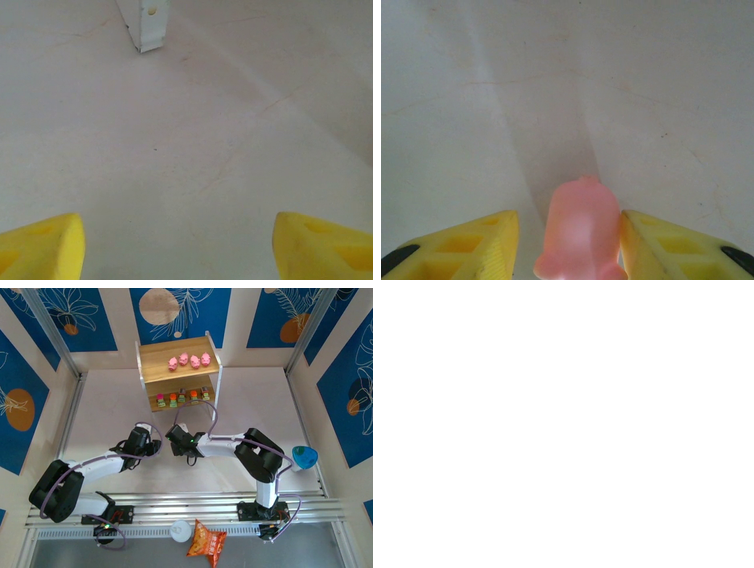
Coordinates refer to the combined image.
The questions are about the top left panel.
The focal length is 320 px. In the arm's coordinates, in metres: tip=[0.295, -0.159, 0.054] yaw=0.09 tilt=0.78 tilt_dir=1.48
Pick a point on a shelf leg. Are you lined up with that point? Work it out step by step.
Shelf leg: pixel (149, 7)
Where the gripper would land if it went straight down: (162, 224)
Offset right in the picture ≈ -0.009 m
Offset up in the picture ≈ 0.075 m
Picture right, in the arm's axes = (cos(yaw), sin(yaw)) = (cos(0.09), sin(0.09)) = (0.996, 0.090)
Picture up, in the arm's axes = (-sin(yaw), cos(yaw)) = (-0.090, 0.996)
Move = offset right * picture right + offset up * picture up = -0.009 * (0.996, 0.090) + 0.075 * (-0.090, 0.996) = (-0.016, 0.074) m
Target = tip + move = (0.295, -0.159) + (-0.016, 0.074) = (0.279, -0.085) m
Distance to move = sqrt((-0.016)^2 + 0.074^2) = 0.076 m
Lined up (within 0.02 m)? 0.076 >= 0.02, so no
